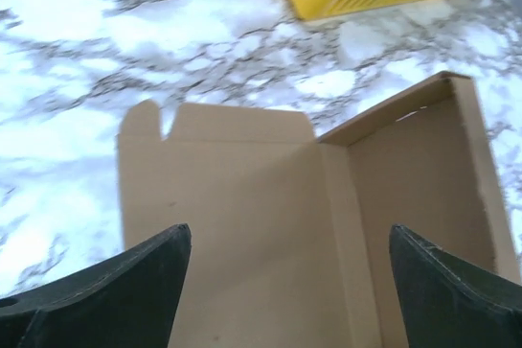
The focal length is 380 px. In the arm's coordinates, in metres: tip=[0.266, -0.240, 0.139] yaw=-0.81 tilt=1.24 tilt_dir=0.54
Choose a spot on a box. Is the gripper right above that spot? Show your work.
Box: at (289, 313)
Spot straight below the gripper: (197, 263)
Offset right in the picture ≈ 0.072 m
Offset up in the picture ≈ -0.033 m
Picture right, in the arm's axes = (cos(yaw), sin(yaw)) = (cos(-0.81), sin(-0.81)) = (0.689, -0.724)
Picture up, in the arm's axes = (-sin(yaw), cos(yaw)) = (0.724, 0.689)
Move = offset right * picture right + offset up * picture up = 0.072 * (0.689, -0.724) + (-0.033) * (0.724, 0.689) = (0.026, -0.075) m
Goal = tip + move = (0.266, -0.240) + (0.026, -0.075) = (0.292, -0.315) m
Distance to move = sqrt(0.026^2 + (-0.075)^2) = 0.079 m
Lined up (within 0.02 m)? 0.079 >= 0.02, so no
